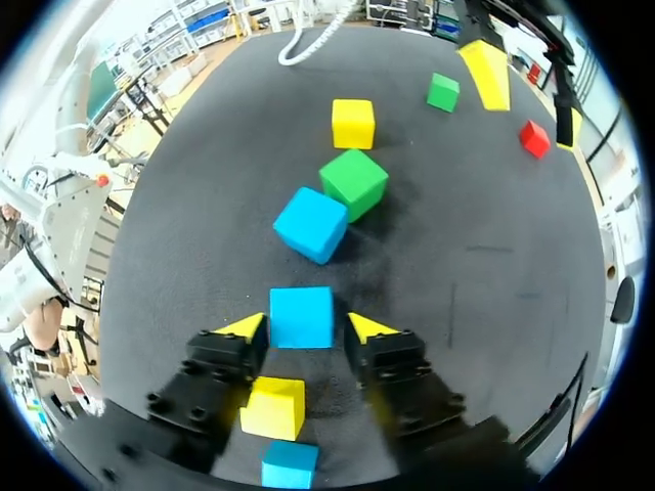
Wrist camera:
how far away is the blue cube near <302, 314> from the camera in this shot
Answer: 10 cm
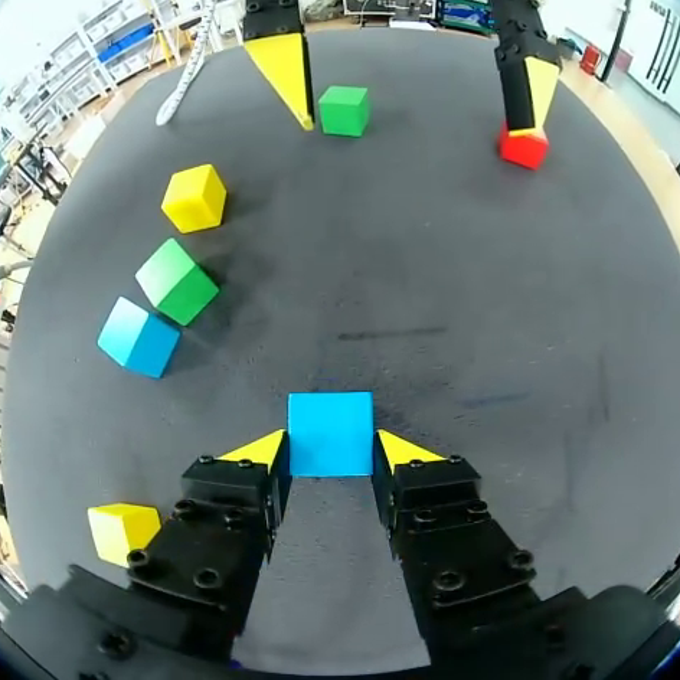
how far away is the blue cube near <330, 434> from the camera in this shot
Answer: 10 cm
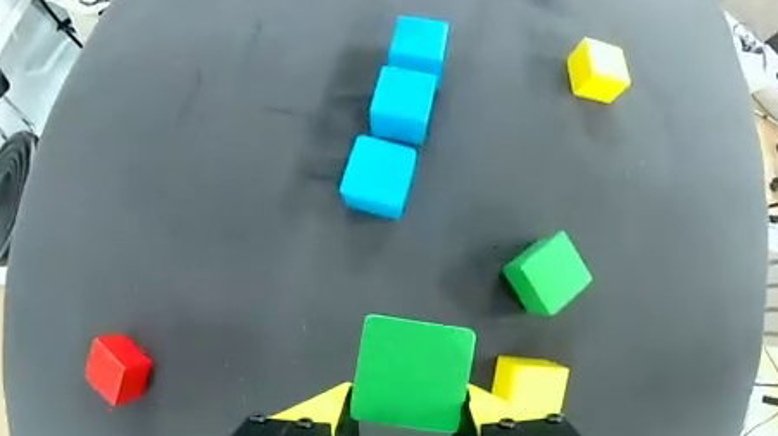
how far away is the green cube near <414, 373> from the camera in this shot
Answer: 10 cm
